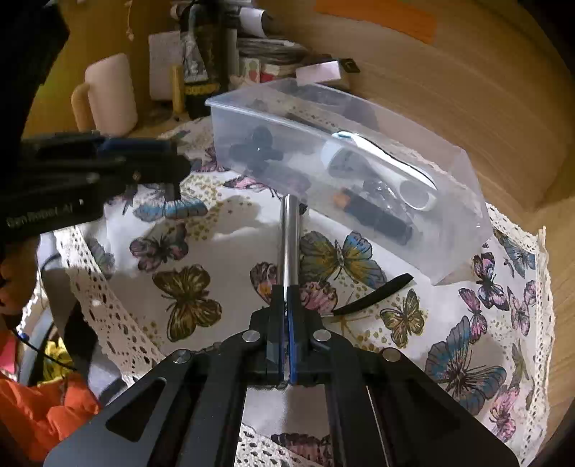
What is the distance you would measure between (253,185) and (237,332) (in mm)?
135

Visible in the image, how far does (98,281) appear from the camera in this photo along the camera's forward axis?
127 millimetres

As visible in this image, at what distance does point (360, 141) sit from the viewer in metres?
0.232

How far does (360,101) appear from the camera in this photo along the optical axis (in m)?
0.227

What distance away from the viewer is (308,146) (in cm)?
15.0

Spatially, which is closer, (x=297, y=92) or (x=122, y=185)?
(x=122, y=185)

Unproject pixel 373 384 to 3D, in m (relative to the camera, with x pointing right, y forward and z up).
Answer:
(0.033, 0.061, -0.052)

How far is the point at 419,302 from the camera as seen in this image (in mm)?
147

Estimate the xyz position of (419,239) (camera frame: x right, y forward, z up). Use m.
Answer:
(0.105, 0.145, -0.001)

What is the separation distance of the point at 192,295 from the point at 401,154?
320 millimetres

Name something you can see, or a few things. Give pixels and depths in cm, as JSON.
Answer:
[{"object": "thin black strip", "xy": [373, 294], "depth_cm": 14.7}, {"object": "shiny metal pen", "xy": [289, 237], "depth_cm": 16.4}]

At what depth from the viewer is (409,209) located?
0.446 feet

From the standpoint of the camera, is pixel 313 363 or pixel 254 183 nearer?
pixel 313 363

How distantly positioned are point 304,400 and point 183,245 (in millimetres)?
138

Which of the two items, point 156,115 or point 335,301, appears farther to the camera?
point 156,115

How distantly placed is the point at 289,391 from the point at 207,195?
171mm

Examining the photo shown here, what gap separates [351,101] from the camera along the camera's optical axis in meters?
0.235

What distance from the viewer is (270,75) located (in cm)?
27.5
